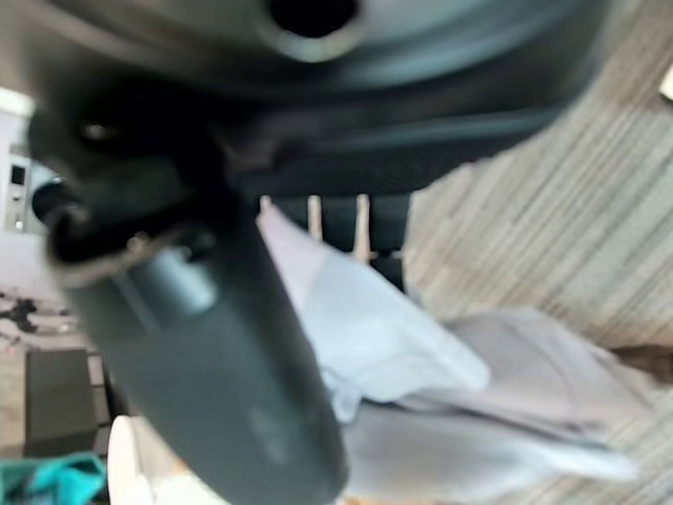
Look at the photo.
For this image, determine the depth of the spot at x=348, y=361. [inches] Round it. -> 5 inches.
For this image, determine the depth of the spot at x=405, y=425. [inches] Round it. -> 5 inches.
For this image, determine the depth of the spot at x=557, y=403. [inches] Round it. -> 5 inches.
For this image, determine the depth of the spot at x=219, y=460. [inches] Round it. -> 3 inches.
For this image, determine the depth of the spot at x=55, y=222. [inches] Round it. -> 3 inches.
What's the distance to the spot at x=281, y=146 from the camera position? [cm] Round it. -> 6 centimeters.
